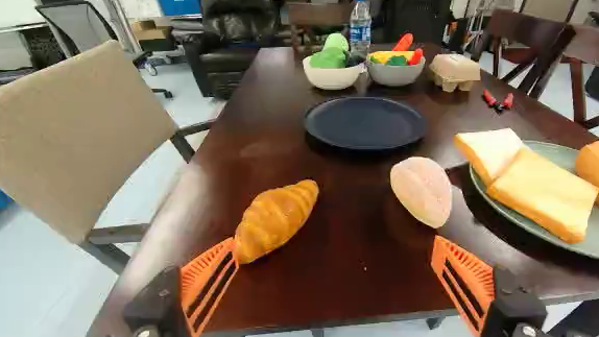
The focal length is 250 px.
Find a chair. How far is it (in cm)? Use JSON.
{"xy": [85, 133], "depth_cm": 49.9}
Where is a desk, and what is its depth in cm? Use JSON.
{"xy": [341, 274], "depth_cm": 27.1}
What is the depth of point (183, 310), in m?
0.116
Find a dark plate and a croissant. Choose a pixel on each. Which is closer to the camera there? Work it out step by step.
Dark plate: at (364, 124), depth ≈ 53.2 cm
Croissant: at (276, 217), depth ≈ 28.3 cm
Comparison: 28.3 < 53.2
Answer: croissant
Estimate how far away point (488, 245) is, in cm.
29.8
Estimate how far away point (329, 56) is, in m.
0.648
